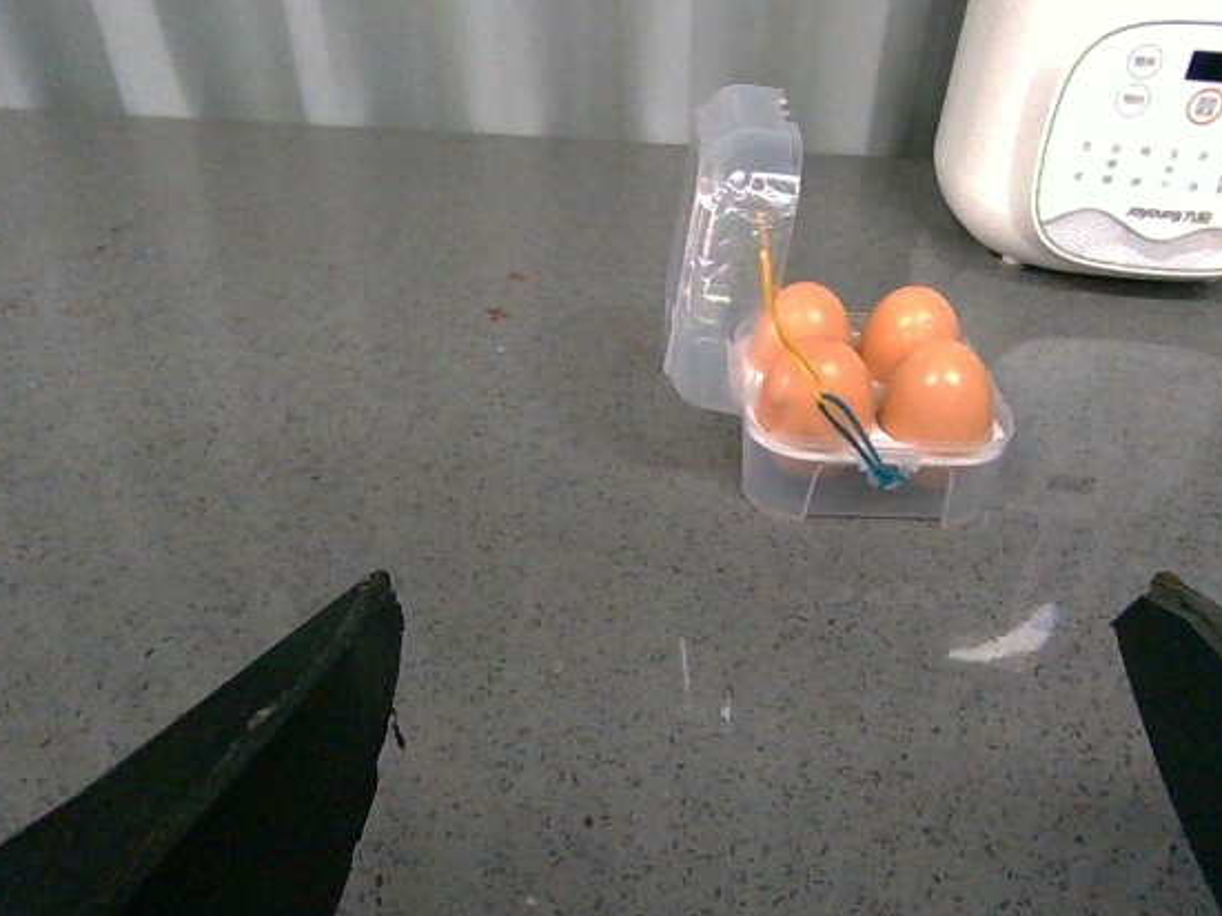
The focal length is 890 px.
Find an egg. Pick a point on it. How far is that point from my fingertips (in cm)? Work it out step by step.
Where the fingertips would meet: pixel (759, 605), depth ≈ 10.2 cm
Egg: pixel (937, 400), depth ≈ 31.4 cm
Ahead = object depth - fingertip depth = 31.4 - 10.2 = 21.2 cm
Right of the fingertips ≈ 8.2 cm
Down from the fingertips ≈ -2.8 cm
Straight-line distance = √(ahead² + right² + down²) = √(21.2² + 8.2² + (-2.8)²) = 22.9 cm
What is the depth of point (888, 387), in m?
0.330
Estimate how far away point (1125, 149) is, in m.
0.469
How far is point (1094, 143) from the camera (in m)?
0.470
